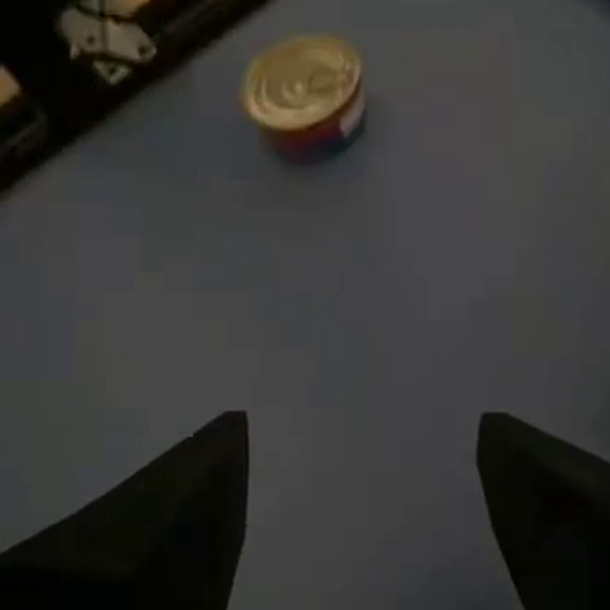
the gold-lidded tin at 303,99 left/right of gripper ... Left
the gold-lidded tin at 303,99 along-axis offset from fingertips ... 339 millimeters
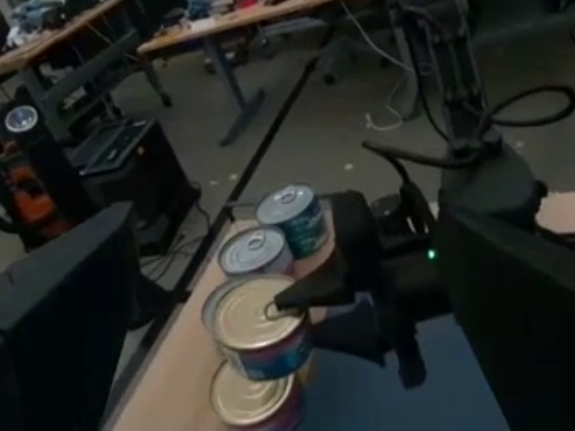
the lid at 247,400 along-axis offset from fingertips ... 272 millimeters
